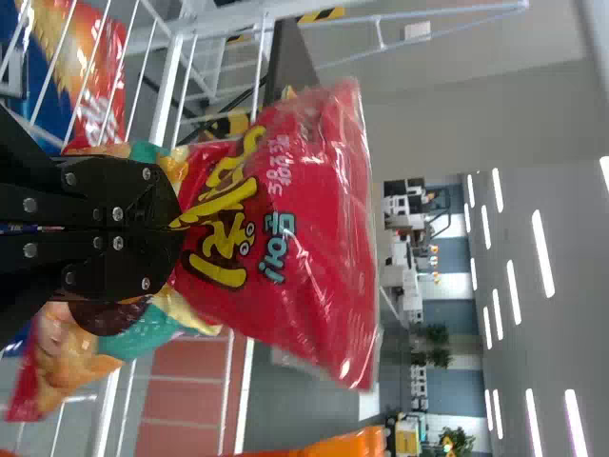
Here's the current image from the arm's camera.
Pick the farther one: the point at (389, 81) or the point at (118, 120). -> point at (389, 81)
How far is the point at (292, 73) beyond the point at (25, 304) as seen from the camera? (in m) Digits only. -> 1.2
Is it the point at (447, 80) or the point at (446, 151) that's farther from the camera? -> point at (446, 151)
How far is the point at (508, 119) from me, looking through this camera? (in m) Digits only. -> 1.8
